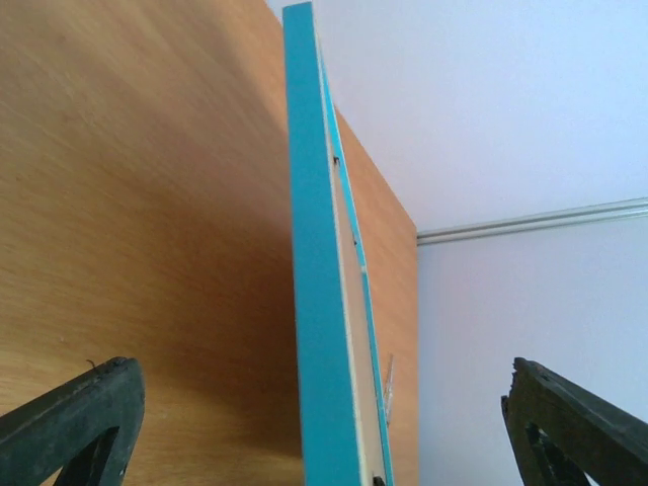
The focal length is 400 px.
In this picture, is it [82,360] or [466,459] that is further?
[466,459]

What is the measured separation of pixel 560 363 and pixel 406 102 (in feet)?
1.896

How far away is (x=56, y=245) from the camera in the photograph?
0.247 meters

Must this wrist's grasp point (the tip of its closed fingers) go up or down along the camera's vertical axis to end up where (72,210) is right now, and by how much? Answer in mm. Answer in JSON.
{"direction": "up", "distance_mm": 54}

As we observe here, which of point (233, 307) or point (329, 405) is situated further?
point (233, 307)

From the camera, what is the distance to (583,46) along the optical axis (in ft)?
1.720

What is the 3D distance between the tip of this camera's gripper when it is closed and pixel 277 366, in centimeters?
34.7

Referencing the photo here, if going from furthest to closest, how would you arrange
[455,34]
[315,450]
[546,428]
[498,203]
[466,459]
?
[498,203]
[466,459]
[455,34]
[315,450]
[546,428]

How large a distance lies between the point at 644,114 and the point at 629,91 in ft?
0.213

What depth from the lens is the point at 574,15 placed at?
19.32 inches

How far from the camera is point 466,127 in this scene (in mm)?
682

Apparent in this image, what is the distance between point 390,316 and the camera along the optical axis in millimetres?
751

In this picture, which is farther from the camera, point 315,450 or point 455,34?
point 455,34

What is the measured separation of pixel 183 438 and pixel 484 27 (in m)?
0.583

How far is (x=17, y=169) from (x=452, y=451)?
0.833 meters

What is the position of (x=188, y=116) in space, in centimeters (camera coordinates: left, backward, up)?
(12.2, -36.4, 11.3)

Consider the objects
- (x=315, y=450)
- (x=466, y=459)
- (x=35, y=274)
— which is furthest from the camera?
(x=466, y=459)

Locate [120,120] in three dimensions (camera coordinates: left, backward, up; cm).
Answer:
(15.2, -30.0, 9.1)

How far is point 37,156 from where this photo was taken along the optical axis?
0.802 ft

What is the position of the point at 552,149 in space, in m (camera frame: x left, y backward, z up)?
(-0.415, -0.704, 0.163)

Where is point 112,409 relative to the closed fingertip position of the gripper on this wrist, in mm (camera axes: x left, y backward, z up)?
(44, 14, -1)

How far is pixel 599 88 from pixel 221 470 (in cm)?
69.5

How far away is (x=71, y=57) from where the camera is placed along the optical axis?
10.76 inches

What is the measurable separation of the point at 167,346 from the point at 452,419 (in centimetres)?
68.6

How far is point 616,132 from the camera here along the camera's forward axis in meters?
0.650

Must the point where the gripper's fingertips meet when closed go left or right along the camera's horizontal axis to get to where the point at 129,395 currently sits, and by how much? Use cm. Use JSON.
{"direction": "left", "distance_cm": 4.4}

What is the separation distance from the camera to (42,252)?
0.786 feet
